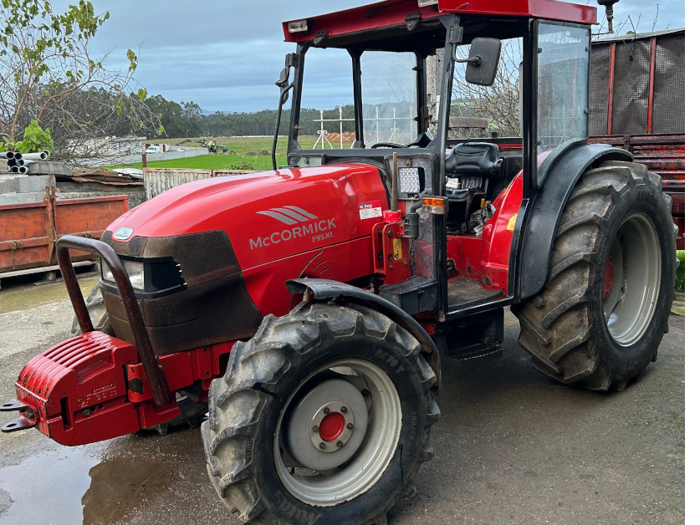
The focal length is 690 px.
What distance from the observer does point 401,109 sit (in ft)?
17.0

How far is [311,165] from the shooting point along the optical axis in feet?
15.1

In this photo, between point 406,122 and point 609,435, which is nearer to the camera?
point 609,435

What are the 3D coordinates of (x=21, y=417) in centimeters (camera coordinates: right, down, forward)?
(-160, 75, 334)

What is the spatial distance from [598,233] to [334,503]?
2298 mm

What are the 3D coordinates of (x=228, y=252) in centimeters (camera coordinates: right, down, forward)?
(-60, -5, 345)

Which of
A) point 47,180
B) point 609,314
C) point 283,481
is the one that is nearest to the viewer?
point 283,481

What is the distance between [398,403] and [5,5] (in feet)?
43.9

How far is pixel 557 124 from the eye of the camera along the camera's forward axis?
182 inches

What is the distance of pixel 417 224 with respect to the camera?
387 cm

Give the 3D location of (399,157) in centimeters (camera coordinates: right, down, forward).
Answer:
(28, -61, 402)

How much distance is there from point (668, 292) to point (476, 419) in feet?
5.81

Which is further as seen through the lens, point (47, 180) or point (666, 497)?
point (47, 180)

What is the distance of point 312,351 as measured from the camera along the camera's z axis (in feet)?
10.0

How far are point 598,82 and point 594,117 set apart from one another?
454 mm

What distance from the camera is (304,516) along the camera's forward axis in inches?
122

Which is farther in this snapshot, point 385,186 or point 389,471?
point 385,186

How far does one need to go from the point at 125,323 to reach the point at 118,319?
89mm

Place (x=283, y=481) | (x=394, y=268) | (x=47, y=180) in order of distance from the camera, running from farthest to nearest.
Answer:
(x=47, y=180)
(x=394, y=268)
(x=283, y=481)

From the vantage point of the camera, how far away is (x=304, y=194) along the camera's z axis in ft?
12.3

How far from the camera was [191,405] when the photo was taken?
377cm

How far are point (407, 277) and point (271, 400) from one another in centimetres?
142

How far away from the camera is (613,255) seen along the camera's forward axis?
5.04 metres
